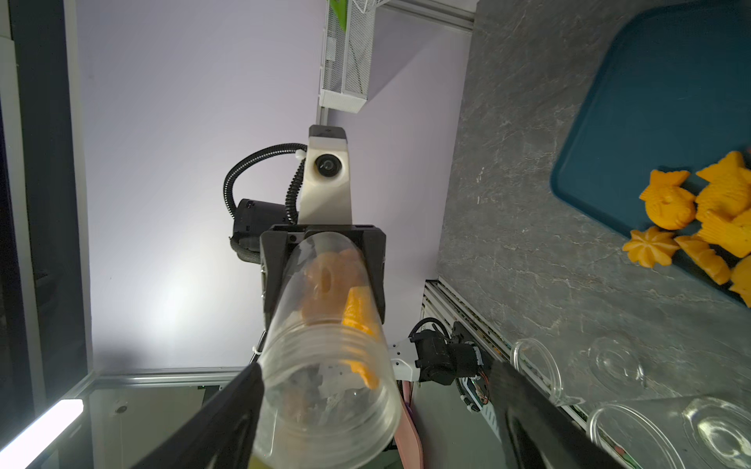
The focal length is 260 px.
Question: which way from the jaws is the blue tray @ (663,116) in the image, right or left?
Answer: right

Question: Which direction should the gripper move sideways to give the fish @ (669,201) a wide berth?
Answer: left

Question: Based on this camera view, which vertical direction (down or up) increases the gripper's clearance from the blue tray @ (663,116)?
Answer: down

